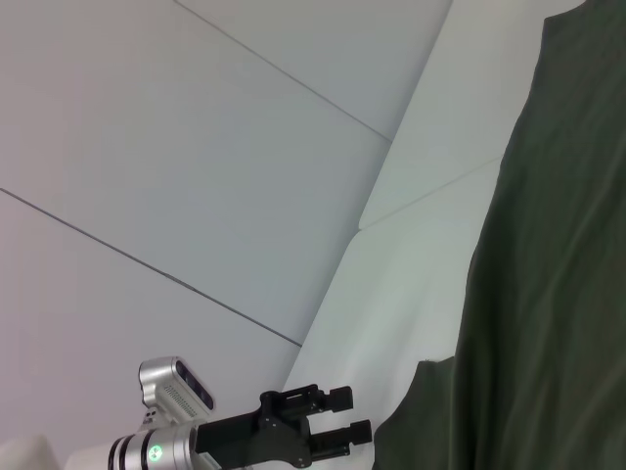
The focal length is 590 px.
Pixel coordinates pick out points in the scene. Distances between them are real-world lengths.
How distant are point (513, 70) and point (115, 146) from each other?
21.85 inches

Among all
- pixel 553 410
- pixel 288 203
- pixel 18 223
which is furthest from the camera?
pixel 288 203

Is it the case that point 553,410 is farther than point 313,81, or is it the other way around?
point 313,81

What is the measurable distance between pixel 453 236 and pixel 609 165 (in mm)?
200

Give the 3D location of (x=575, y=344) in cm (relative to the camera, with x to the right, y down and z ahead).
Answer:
(16.0, 6.7, 37.2)

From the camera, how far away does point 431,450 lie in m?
0.439

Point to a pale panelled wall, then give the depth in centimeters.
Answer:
[197, 147], 91.6 centimeters

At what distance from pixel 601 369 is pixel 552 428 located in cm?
4.5

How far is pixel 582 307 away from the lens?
15.07 inches

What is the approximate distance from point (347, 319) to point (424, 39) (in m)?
0.601

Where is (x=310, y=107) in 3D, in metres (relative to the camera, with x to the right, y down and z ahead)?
(-0.014, -0.219, 1.001)

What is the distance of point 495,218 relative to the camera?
53.5 cm

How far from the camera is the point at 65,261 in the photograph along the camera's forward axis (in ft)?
2.689

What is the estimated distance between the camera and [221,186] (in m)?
0.918

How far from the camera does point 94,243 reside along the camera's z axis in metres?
0.837

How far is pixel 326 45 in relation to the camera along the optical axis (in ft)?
3.389

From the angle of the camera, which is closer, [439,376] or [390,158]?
[439,376]

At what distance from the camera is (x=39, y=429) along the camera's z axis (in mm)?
775
